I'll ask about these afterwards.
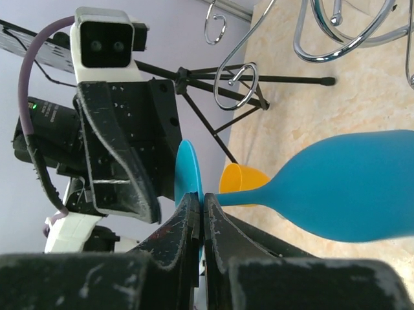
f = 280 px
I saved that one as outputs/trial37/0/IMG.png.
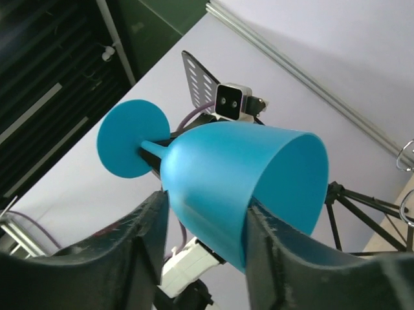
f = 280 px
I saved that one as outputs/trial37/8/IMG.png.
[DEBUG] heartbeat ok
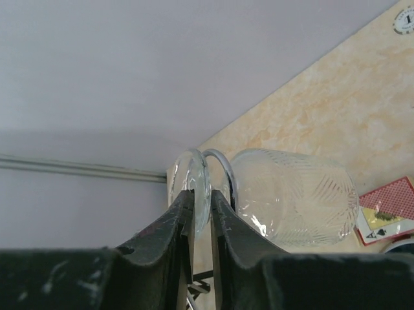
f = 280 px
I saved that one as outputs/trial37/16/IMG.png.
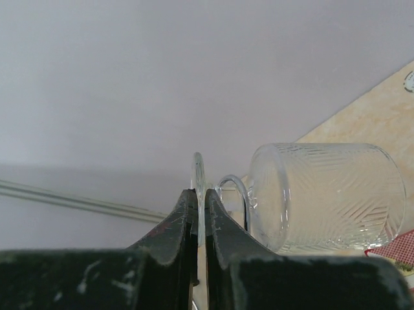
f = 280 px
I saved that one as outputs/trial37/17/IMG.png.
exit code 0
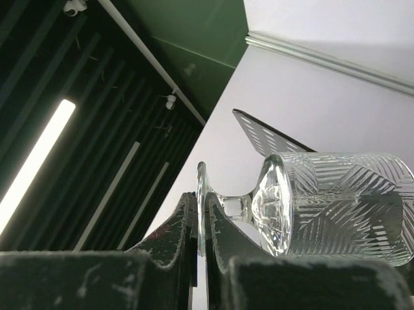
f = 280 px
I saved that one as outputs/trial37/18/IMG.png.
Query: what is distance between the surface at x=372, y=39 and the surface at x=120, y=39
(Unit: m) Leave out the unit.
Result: 1.563
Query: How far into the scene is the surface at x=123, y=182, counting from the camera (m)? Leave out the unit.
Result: 2.656
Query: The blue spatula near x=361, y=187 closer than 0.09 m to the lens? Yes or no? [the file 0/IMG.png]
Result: no
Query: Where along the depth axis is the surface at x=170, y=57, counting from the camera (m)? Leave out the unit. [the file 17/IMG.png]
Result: 0.451
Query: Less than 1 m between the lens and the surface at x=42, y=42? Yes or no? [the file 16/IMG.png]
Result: yes
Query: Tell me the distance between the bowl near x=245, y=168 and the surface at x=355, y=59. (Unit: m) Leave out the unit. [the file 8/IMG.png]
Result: 0.859
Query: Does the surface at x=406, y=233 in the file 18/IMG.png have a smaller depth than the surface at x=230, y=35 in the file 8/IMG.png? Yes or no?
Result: yes
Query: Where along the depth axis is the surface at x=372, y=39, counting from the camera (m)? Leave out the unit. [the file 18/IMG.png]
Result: 0.729
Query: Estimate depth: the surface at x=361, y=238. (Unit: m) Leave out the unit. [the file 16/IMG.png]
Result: 0.384
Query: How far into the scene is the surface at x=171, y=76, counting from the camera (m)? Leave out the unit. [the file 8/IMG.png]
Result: 0.973
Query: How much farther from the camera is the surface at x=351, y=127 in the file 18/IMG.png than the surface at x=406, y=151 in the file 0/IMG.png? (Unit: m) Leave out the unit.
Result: 0.666
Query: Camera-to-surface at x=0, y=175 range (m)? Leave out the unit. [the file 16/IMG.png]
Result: 0.741
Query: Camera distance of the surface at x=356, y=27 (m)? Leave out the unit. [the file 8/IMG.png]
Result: 0.733
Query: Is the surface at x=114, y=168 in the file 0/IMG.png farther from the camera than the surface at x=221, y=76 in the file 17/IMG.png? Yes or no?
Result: no
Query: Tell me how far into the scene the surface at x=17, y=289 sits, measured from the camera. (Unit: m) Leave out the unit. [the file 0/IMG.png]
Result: 0.031
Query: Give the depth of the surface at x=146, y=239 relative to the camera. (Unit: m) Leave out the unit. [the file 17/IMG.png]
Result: 0.084
